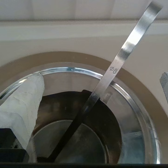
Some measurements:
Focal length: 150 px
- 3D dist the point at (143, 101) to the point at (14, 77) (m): 0.21
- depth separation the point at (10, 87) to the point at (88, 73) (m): 0.04
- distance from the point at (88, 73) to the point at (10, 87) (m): 0.12
